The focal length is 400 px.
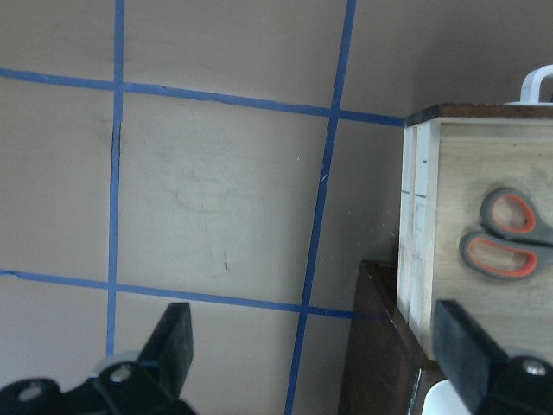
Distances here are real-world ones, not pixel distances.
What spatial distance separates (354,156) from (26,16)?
15.05 inches

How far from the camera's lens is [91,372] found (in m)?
0.502

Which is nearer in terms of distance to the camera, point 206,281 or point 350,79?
point 350,79

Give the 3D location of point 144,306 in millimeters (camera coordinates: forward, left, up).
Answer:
(500, 172, -124)

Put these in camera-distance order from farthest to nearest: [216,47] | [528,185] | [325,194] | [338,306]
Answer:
1. [338,306]
2. [325,194]
3. [216,47]
4. [528,185]

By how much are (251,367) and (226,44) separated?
0.389 metres

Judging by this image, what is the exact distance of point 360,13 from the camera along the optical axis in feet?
1.391

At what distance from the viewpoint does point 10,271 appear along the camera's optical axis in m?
0.490

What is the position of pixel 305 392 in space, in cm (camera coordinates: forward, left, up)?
(52.7, -2.9, -24.3)

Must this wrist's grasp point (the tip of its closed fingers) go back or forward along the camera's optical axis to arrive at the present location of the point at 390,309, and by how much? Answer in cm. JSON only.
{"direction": "forward", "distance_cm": 20.3}

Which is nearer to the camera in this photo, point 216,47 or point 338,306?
point 216,47

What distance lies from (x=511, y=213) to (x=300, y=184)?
0.215 m

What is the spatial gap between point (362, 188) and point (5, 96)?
1.347 feet

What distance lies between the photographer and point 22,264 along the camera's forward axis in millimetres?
488

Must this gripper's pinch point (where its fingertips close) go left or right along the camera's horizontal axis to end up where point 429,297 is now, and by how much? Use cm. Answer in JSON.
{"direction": "right", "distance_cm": 10.2}

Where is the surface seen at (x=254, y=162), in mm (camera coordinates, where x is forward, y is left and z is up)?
(459, 33, 50)

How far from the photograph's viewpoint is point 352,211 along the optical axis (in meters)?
0.472

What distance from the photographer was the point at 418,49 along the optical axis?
0.433m

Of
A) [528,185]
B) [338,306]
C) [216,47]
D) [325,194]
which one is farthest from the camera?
[338,306]

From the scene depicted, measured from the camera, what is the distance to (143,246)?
48.2 centimetres

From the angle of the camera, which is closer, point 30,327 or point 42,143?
point 42,143

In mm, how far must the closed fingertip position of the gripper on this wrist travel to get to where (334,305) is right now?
354

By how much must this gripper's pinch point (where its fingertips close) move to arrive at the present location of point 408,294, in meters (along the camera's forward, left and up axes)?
(0.182, -0.094, -0.036)

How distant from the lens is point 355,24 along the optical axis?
42.7cm

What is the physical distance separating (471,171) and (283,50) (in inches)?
8.96

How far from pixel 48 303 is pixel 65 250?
0.249 feet

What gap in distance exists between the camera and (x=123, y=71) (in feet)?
1.434
